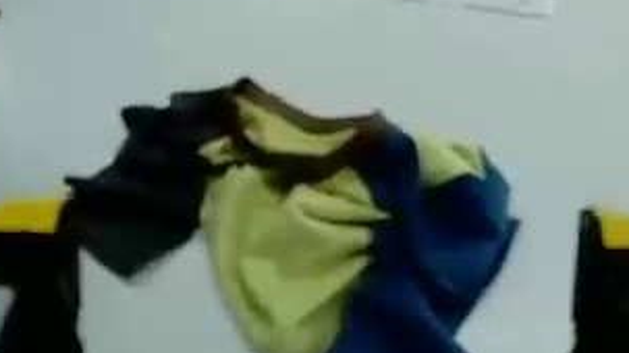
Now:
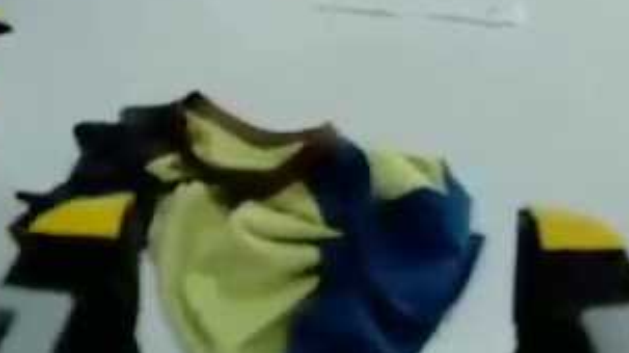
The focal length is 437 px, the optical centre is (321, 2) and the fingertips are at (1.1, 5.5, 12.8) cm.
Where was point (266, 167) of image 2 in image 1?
[321, 152]
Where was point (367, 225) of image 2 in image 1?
[416, 209]
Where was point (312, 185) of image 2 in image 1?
[362, 170]
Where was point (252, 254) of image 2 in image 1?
[308, 235]
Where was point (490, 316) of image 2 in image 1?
[527, 296]
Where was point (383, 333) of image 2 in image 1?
[432, 309]
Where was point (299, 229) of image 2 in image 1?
[352, 211]
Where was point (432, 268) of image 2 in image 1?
[474, 250]
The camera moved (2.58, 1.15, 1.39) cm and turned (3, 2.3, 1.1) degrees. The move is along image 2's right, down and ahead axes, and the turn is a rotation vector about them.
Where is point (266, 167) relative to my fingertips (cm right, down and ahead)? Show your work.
In image 1: (321, 152)
Lens distortion: too large to triangulate
Depth by eye ≈ 28.3 cm
Right of the camera ≈ -3.8 cm
Down from the camera ≈ 11.3 cm
Offset = (right, down, depth) - fingertips = (-3.8, 11.3, 28.3) - (1.1, 5.5, 12.8) = (-4.9, 5.8, 15.5) cm
Would closing now pinch that exact spot? no
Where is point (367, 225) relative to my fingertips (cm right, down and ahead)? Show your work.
In image 1: (416, 209)
Lens distortion: too large to triangulate
Depth by eye ≈ 23.7 cm
Right of the camera ≈ 2.7 cm
Down from the camera ≈ 13.4 cm
Offset = (right, down, depth) - fingertips = (2.7, 13.4, 23.7) - (1.1, 5.5, 12.8) = (1.6, 7.9, 10.9) cm
Would closing now pinch that exact spot? no
